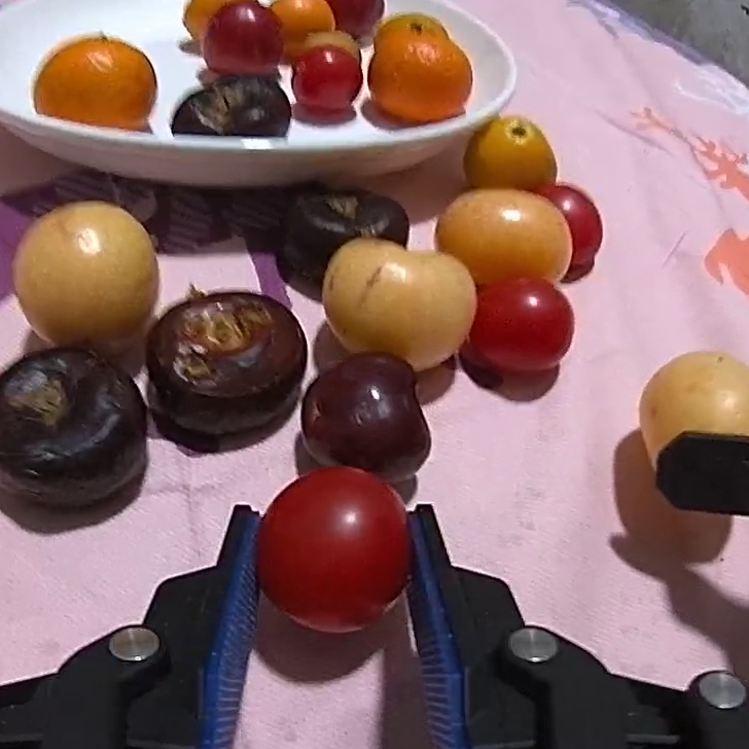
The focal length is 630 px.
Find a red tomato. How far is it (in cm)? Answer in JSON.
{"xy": [332, 563], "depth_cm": 10.5}
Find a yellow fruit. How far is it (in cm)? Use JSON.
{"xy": [706, 403], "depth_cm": 13.2}
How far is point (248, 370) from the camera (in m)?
0.15
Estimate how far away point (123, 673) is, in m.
0.07
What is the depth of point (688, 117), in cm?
33.9
